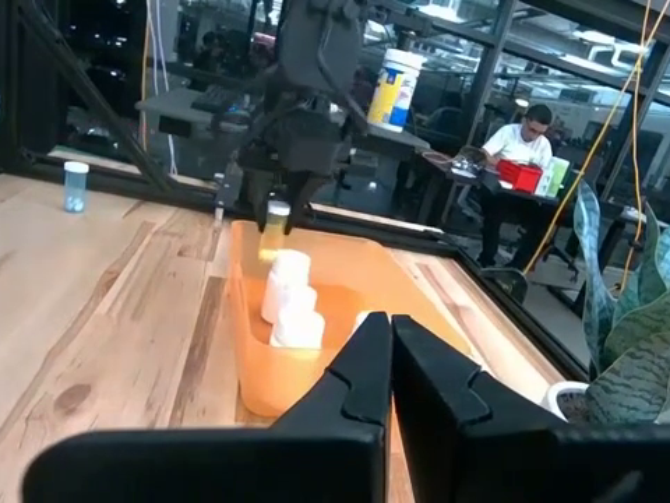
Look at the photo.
est. distance point (529,83) to point (237,243) (metres) ... 3.58
point (237,243) distance to camera (metres) ... 0.51
sensor-to-point (103,375) distance (metres) ... 0.34
nearest pick (point (282,391), point (515,225)) ... point (282,391)
